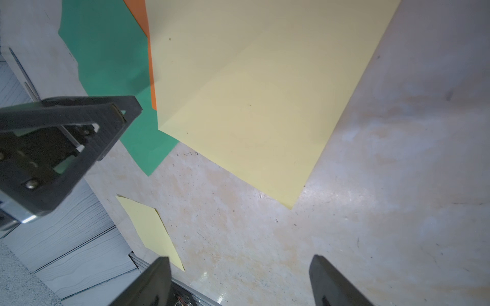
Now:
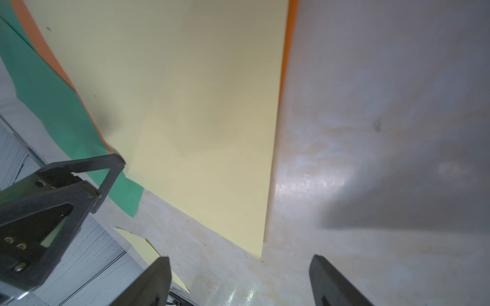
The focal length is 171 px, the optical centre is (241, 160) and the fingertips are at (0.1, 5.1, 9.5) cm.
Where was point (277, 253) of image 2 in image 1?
[314, 215]
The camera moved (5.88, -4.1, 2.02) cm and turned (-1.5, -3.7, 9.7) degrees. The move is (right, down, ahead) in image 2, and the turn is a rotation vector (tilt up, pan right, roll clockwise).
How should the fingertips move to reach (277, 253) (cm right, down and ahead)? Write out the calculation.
Same point in image 1: (314, 215)
Lens distortion: small
Corrected for the turn = (314, 215) rotated by (1.5, 3.7, -9.7) degrees = (335, 197)
Shift in x = 335 − 277 = 58 px
Pixels from centre = 335 − 241 = 94 px
Depth = (focal length × move right − pixels from centre × move ahead) / shift = (171 × 5.88 − 94 × 2.02) / 58 = (1005.48 − 189.88) / 58 = 815.6 / 58 = 14.1 cm
Right of the camera ≈ 2.9 cm
Down from the camera ≈ 7.1 cm
From the fingertips = (right, down, depth) − fingertips = (2.9, 7.1, 14.1) − (0.1, 5.1, 9.5) = (2.8, 2.0, 4.6) cm
Would the fingertips close on that exact spot? no
